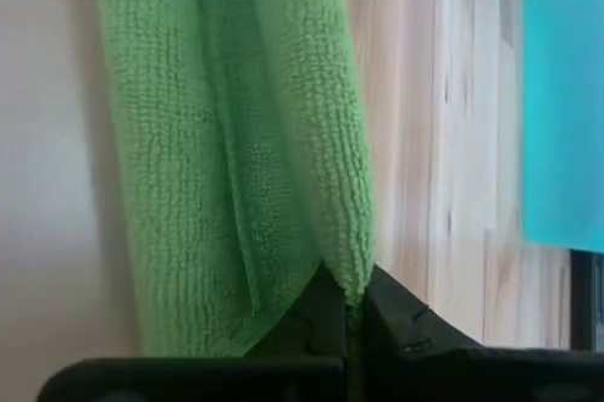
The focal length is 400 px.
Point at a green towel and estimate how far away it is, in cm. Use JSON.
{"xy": [231, 55], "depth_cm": 12.3}
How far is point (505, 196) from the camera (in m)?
0.301
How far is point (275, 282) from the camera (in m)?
0.120
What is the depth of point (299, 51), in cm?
10.8
